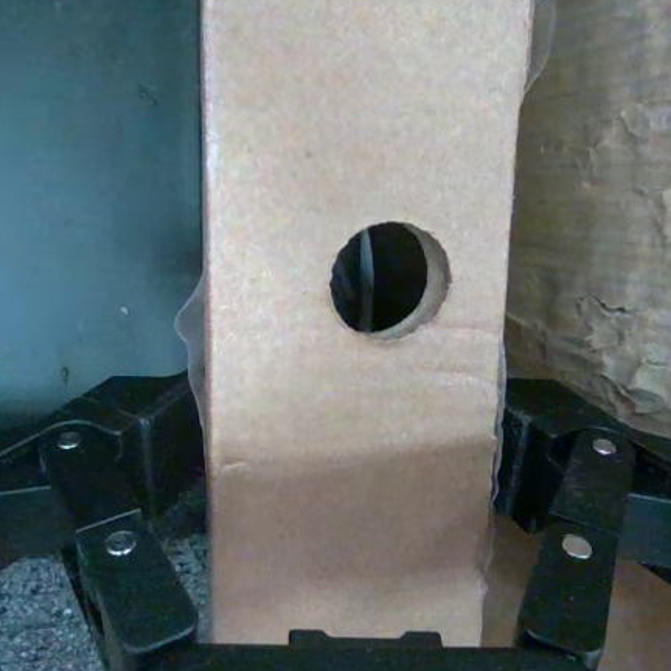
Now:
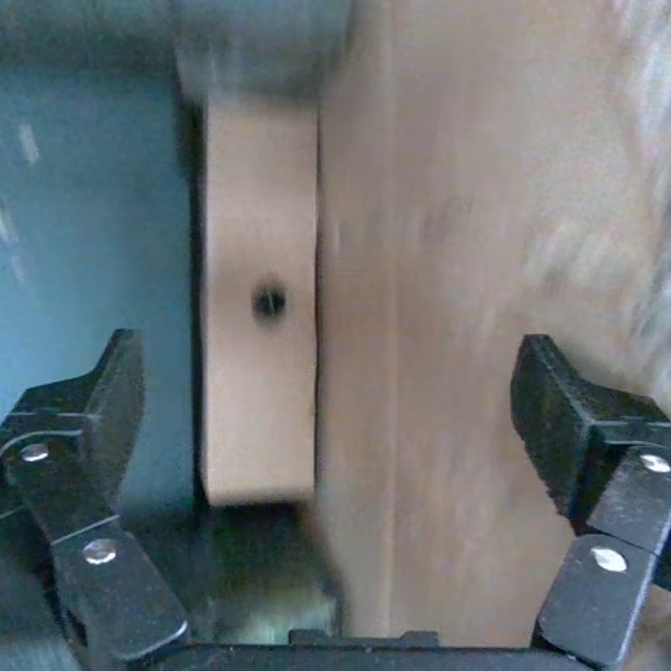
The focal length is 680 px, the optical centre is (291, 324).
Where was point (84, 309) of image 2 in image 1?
[30, 102]
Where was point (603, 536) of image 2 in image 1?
on the gripper
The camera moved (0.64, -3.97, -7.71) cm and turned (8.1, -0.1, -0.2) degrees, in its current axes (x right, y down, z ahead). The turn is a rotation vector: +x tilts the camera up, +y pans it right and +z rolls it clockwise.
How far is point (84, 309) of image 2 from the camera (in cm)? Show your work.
In image 1: (30, 102)
Lens distortion: small
Without the rotation = (30, 102) rotated by (-8.1, 0.1, 0.2) degrees = (41, 204)
Disparity in y = 204 - 309 = -105 px
Pixels from centre = 204 - 324 = -120 px
Depth = (focal length * move down - pixels from centre * move ahead) / disparity = (680 * (-3.97) - (-120) * (-7.71)) / (-105) = (-2699.6 - 925.2) / (-105) = -3624.8 / (-105) = 34.5 cm
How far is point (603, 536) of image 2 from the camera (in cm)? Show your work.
In image 1: it moves with the camera, so can't triangulate
Estimated depth ≈ 8.9 cm
